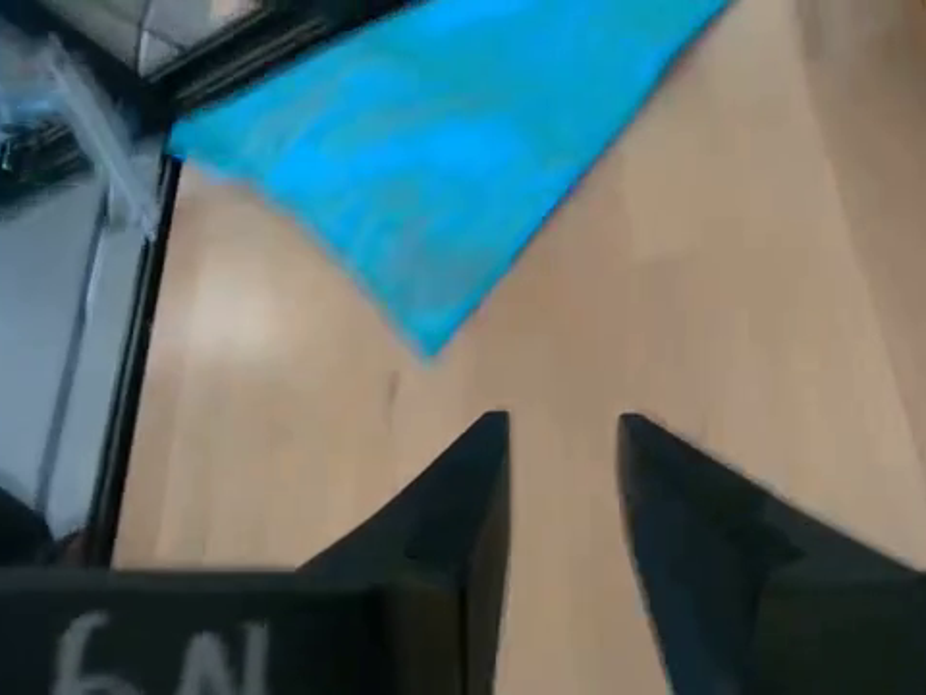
How much does the wrist need to advance for the fingertips to be even with the cloth at <427, 134> (centimetres)? Roughly is fine. Return JSON. -> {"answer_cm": 32}
Determine the vertical component, in the gripper camera image, of the cloth at <427, 134>'s offset from the gripper's pointing line. In centimetres, please. Roughly is fine. Return JSON. Count up as positive. -> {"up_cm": 4}
Which way is the cloth at <427, 134> from the gripper, left or right? Return JSON. -> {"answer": "left"}
